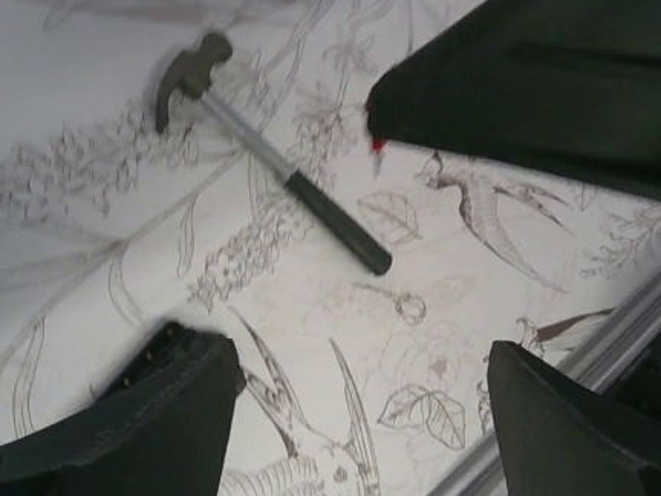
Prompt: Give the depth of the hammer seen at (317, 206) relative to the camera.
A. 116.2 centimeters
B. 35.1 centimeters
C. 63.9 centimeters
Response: B. 35.1 centimeters

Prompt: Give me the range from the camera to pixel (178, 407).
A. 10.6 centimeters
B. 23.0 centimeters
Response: A. 10.6 centimeters

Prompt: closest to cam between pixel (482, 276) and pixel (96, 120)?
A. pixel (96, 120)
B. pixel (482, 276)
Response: A. pixel (96, 120)

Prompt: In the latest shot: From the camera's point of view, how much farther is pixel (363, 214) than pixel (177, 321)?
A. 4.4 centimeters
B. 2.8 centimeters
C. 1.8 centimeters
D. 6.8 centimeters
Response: D. 6.8 centimeters

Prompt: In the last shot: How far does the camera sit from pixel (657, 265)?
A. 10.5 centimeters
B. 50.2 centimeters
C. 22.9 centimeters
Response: B. 50.2 centimeters

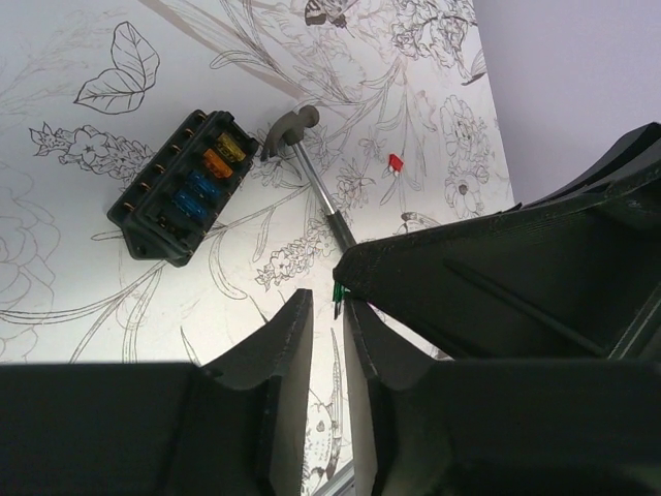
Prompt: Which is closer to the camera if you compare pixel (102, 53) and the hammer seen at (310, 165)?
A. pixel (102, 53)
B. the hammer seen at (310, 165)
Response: A. pixel (102, 53)

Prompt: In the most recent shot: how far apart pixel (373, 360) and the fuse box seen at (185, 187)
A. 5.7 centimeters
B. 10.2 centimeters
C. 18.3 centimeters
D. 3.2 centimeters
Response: C. 18.3 centimeters

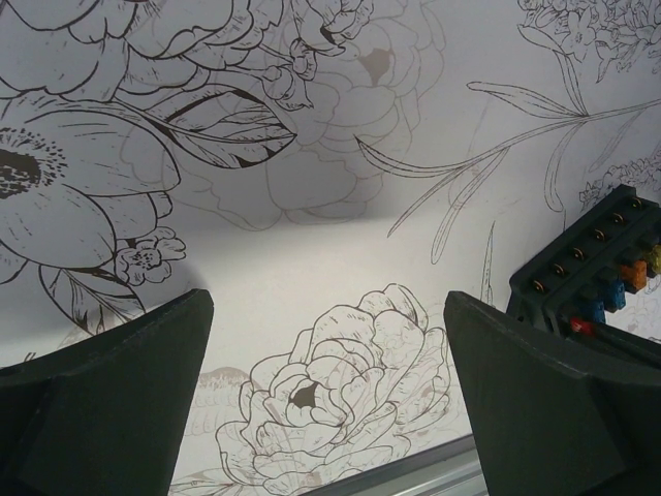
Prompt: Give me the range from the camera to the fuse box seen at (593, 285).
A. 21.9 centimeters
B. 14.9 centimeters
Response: A. 21.9 centimeters

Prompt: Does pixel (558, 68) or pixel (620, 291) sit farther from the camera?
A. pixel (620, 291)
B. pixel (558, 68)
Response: A. pixel (620, 291)

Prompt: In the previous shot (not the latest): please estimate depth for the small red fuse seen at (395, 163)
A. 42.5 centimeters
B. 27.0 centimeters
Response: A. 42.5 centimeters

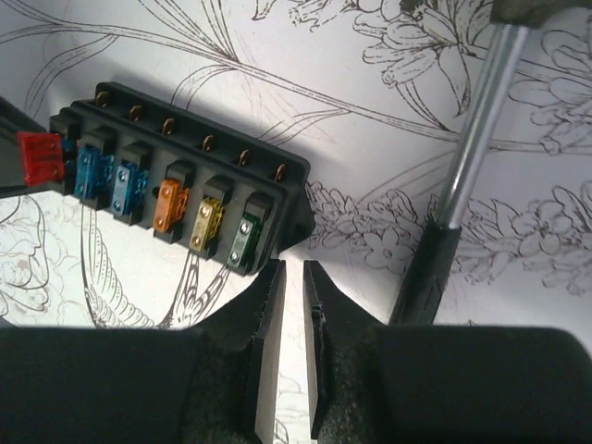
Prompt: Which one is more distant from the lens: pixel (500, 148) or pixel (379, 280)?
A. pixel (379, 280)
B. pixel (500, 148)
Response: A. pixel (379, 280)

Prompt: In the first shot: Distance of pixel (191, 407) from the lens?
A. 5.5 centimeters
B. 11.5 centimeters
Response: B. 11.5 centimeters

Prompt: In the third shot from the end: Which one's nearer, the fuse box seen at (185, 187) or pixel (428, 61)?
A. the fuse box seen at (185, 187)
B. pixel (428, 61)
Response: A. the fuse box seen at (185, 187)

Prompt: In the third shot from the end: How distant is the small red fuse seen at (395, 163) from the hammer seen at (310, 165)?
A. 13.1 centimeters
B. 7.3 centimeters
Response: A. 13.1 centimeters

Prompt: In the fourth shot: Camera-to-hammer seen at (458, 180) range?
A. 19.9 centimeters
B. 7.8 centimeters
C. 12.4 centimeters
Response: C. 12.4 centimeters

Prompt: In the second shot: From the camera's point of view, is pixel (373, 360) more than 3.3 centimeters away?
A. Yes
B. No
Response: A. Yes

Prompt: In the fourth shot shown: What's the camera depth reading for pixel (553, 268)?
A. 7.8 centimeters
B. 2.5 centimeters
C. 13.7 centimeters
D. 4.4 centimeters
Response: C. 13.7 centimeters

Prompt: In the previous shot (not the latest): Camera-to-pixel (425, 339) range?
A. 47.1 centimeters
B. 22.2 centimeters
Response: B. 22.2 centimeters

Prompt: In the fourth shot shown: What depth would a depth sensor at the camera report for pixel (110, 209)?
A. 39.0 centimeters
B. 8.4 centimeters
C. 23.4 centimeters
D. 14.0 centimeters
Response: D. 14.0 centimeters

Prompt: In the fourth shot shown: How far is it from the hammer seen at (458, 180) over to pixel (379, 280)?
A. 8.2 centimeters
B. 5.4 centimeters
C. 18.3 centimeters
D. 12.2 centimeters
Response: B. 5.4 centimeters

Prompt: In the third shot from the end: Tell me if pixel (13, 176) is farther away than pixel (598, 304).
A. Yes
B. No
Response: A. Yes

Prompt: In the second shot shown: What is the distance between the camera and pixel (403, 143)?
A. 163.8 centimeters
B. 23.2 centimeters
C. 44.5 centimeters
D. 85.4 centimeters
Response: C. 44.5 centimeters

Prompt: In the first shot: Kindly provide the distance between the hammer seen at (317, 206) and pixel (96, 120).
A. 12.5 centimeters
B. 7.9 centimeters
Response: A. 12.5 centimeters

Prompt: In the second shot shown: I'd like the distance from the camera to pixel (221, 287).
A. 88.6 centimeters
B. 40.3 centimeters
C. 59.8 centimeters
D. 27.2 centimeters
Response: D. 27.2 centimeters

